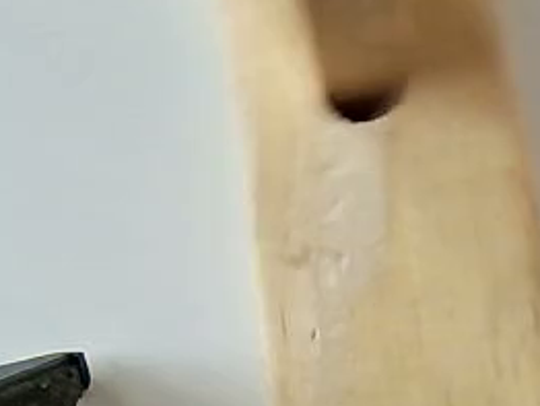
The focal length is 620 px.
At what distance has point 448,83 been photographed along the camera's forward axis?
85mm

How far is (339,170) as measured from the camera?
0.080 metres

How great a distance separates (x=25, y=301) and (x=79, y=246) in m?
0.012

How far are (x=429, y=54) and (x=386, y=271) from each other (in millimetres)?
31

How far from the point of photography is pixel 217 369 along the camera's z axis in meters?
0.098

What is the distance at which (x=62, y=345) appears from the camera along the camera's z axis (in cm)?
10.0

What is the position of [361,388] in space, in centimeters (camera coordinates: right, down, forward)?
(1.1, 2.3, 7.3)

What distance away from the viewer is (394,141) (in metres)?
0.080

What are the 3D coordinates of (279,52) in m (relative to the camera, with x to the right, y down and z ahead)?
(0.001, -0.020, 0.091)

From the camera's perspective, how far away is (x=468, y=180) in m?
0.079

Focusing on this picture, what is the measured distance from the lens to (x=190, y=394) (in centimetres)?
9.7

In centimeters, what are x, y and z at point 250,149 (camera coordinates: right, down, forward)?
(-0.2, -0.7, 8.3)

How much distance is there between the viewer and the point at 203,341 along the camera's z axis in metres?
0.100

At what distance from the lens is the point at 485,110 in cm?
8.3
